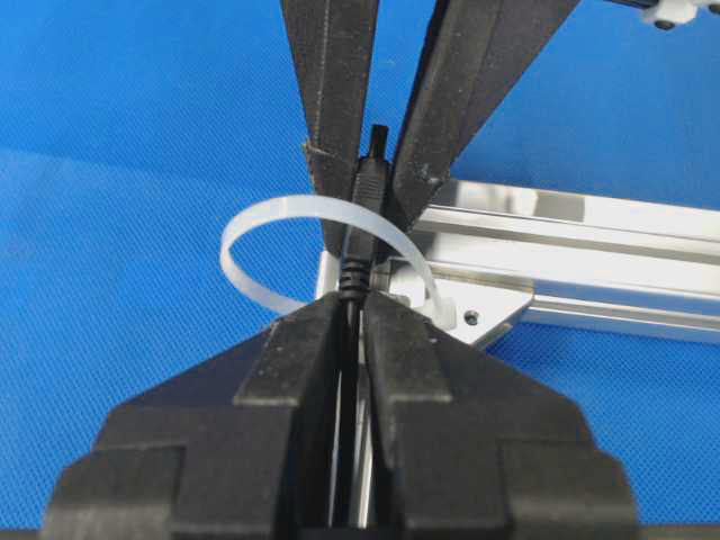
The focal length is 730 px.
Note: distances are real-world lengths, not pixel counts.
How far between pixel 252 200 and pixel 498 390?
140 millimetres

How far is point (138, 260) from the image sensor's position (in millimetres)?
212

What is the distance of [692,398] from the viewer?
20.2 cm

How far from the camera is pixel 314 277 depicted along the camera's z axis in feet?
0.697

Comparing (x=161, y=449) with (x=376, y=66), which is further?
(x=376, y=66)

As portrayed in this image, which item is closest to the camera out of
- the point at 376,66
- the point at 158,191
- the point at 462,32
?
the point at 462,32

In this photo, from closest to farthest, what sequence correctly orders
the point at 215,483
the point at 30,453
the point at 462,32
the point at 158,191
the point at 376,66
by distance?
the point at 215,483 → the point at 462,32 → the point at 30,453 → the point at 158,191 → the point at 376,66

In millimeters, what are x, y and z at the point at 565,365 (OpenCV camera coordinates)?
(59, 24, 205)

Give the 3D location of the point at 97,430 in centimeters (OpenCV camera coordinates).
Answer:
(-6.7, 3.9, 19.0)

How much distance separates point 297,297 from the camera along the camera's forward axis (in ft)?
0.687

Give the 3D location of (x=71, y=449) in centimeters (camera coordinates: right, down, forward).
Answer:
(-7.3, 4.4, 18.8)

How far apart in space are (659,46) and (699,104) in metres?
0.027

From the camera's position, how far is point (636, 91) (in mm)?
250

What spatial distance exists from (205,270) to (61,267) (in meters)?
0.041

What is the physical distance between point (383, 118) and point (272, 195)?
0.151 ft

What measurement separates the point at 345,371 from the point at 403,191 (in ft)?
0.134

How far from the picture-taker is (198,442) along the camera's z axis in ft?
0.277

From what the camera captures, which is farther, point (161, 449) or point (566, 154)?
point (566, 154)

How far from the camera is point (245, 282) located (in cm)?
15.9

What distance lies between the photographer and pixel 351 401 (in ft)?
0.446

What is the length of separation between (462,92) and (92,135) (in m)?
0.139

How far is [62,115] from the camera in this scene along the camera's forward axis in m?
0.232

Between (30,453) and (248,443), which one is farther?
(30,453)
